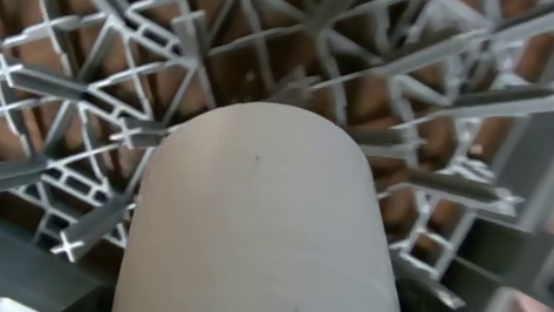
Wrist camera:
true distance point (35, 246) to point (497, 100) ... 0.28 m
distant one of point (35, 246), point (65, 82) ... point (35, 246)
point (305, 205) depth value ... 0.08 m
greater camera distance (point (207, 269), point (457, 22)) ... point (457, 22)
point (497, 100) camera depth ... 0.22 m
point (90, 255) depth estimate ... 0.23 m
